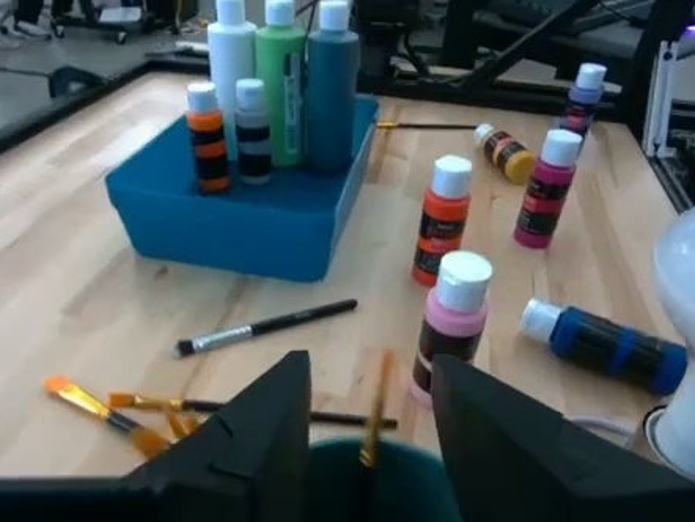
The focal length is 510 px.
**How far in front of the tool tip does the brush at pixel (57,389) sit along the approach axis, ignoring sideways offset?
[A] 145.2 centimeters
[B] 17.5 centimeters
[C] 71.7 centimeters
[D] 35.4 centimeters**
B

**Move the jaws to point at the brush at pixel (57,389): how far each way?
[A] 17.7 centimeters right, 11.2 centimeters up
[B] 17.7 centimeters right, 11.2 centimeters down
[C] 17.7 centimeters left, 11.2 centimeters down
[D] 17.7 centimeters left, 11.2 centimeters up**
C

